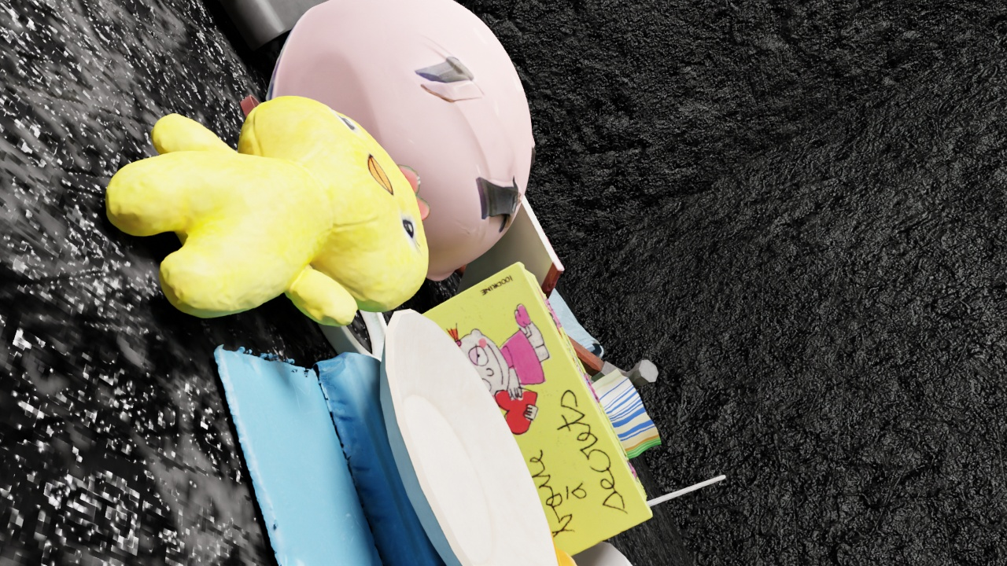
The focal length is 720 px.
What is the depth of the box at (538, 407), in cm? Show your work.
Edge pixels: (475, 285), (613, 536)
True span ≈ 23.4 cm
Apparent span = sqrt((613 - 475)^2 + (536 - 285)^2) = 286 px
Depth = focal length * true span / apparent span = 720 * 23.4 / 286 = 58.9 cm
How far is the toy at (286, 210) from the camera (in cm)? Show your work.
Edge pixels: (106, 212), (425, 212)
True span ≈ 16.8 cm
Apparent span = 425 - 106 = 319 px
Depth = focal length * true span / apparent span = 720 * 16.8 / 319 = 37.9 cm
